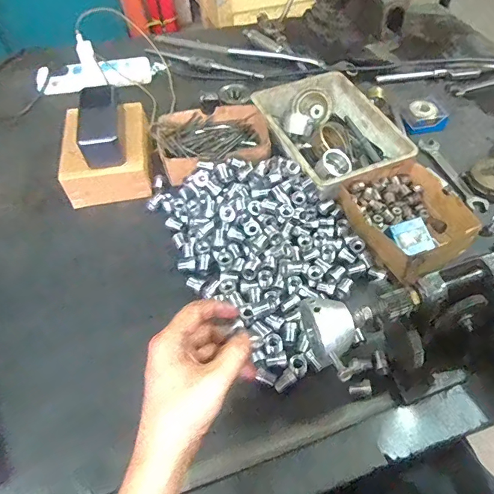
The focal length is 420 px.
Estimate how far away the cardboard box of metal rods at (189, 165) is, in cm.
69.1
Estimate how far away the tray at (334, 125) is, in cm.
68.7
